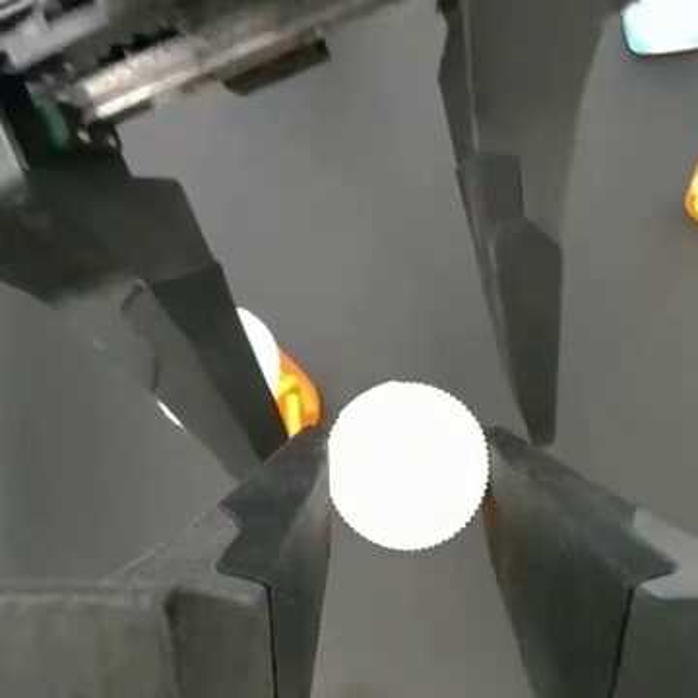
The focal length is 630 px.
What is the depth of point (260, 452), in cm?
11.8
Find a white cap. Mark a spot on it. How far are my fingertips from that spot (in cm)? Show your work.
Where the fingertips would meet: pixel (404, 465), depth: about 11.0 cm
White cap: pixel (408, 444), depth: about 10.2 cm
Ahead = object depth - fingertip depth = 10.2 - 11.0 = -0.8 cm
Right of the fingertips: about 0.0 cm
Down from the fingertips: about -0.5 cm
Straight-line distance = sqrt(ahead^2 + right^2 + down^2) = sqrt((-0.8)^2 + 0.0^2 + (-0.5)^2) = 0.9 cm
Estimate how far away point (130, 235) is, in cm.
10.8
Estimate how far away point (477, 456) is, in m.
0.10
